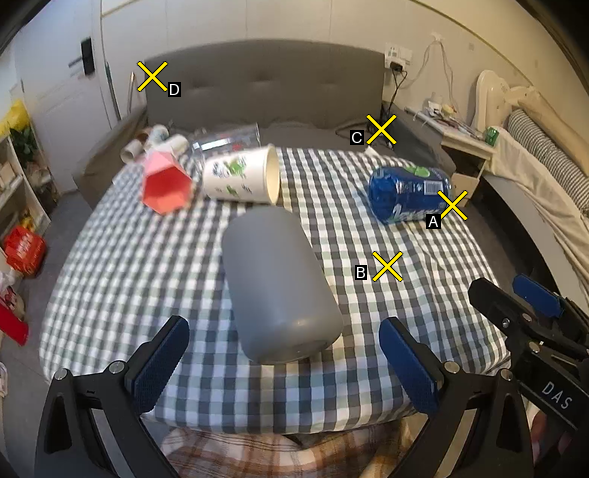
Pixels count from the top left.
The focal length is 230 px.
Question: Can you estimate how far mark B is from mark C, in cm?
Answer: 101.3

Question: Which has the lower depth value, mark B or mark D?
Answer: mark B

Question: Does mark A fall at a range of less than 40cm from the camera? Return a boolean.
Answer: true

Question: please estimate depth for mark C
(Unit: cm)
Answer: 99.7

